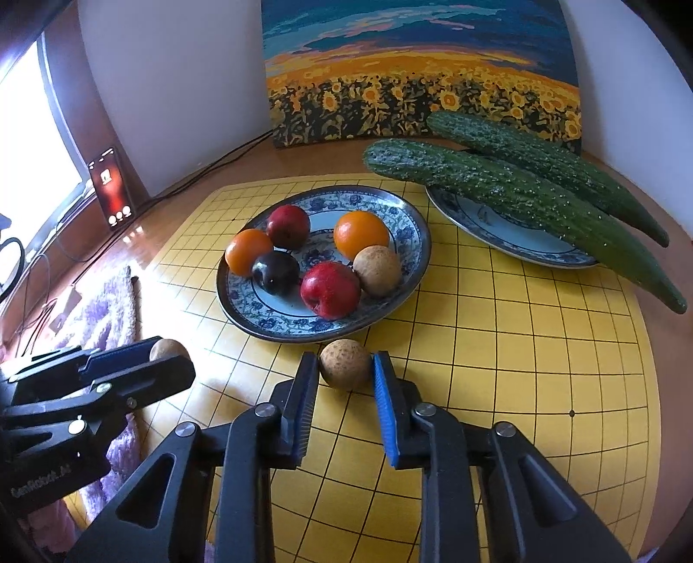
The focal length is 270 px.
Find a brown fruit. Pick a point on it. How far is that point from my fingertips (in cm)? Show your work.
Where the fingertips would meet: pixel (349, 364), depth ≈ 12.9 cm
Brown fruit: pixel (345, 360), depth ≈ 11.1 cm
Ahead = object depth - fingertip depth = 11.1 - 12.9 = -1.8 cm
Right of the fingertips ≈ -0.2 cm
Down from the fingertips ≈ -0.7 cm
Straight-line distance = √(ahead² + right² + down²) = √((-1.8)² + (-0.2)² + (-0.7)²) = 1.9 cm
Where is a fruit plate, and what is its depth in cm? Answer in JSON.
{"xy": [268, 317], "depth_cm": 15.4}
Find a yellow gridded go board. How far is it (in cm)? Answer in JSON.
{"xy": [497, 337], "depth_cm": 12.7}
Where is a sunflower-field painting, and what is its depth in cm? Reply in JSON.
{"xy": [350, 69], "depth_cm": 28.6}
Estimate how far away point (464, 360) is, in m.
0.123
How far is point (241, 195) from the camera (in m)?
0.285
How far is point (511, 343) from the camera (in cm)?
12.2
